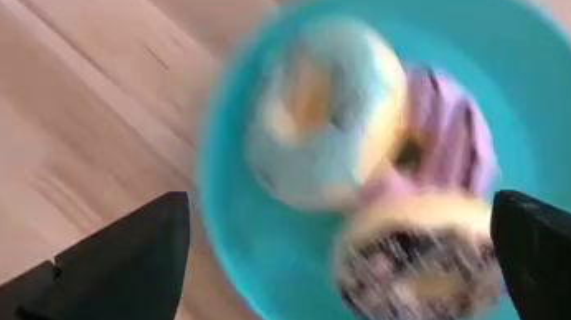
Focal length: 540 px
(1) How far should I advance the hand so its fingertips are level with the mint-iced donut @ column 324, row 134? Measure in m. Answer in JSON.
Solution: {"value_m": 0.111}
